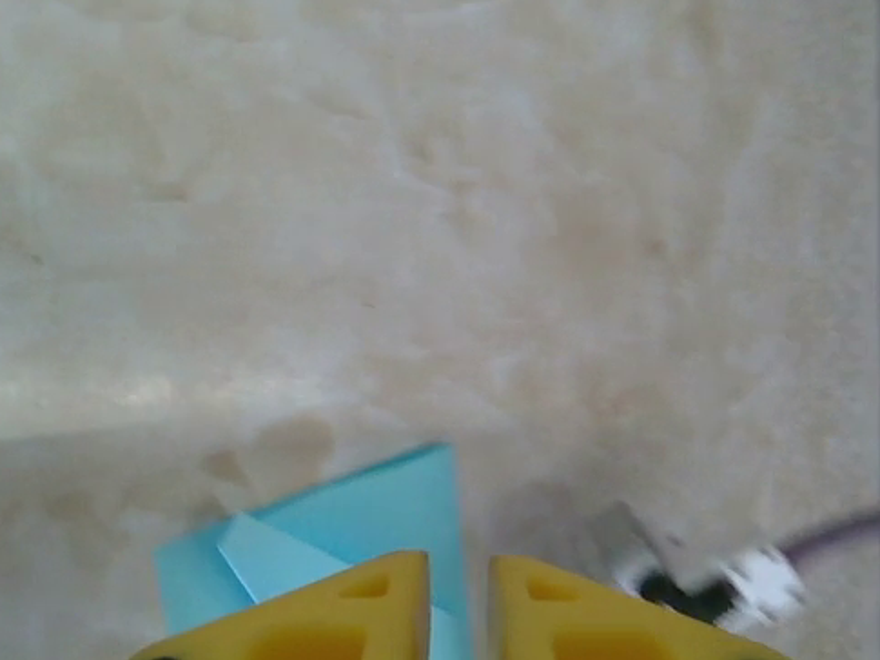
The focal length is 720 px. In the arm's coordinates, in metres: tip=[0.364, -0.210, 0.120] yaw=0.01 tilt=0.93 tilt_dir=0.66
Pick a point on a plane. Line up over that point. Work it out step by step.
Plane: at (361, 519)
Going straight down, the gripper lands at: (127, 490)
Error right in the image ≈ 0.069 m
Error up in the image ≈ -0.017 m
Image right, in the arm's axes = (cos(yaw), sin(yaw)) = (cos(0.01), sin(0.01)) = (1.000, 0.010)
Image up, in the arm's axes = (-sin(yaw), cos(yaw)) = (-0.010, 1.000)
Move = error right × image right + error up × image up = 0.069 × (1.000, 0.010) + (-0.017) × (-0.010, 1.000) = (0.069, -0.016) m
New position = tip + move = (0.364, -0.210) + (0.069, -0.016) = (0.433, -0.226) m
Length of the move = √(0.069² + (-0.016)²) = 0.071 m
Lined up before moving (within 0.02 m)? 0.071 ≥ 0.02, so no
